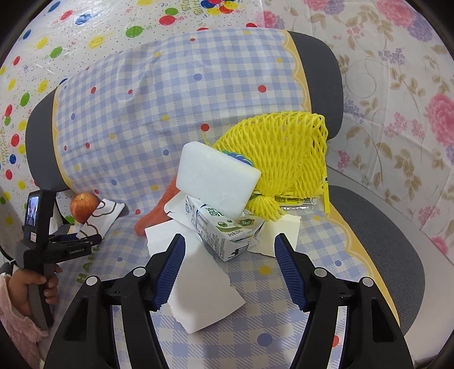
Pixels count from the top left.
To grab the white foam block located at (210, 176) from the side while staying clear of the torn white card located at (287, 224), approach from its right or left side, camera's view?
left

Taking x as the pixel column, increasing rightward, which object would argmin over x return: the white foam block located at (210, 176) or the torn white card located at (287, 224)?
the white foam block

